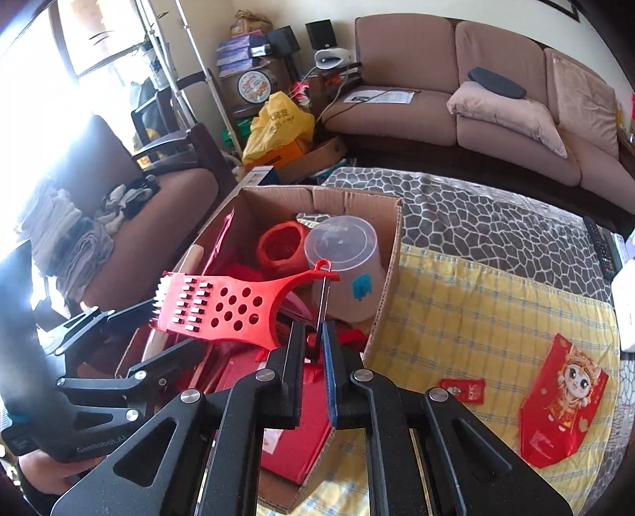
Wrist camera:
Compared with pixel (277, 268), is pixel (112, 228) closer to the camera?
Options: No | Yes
No
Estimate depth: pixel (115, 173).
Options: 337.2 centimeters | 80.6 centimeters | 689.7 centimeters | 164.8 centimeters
80.6 centimeters
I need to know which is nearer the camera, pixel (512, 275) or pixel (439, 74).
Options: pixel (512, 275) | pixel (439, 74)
pixel (512, 275)
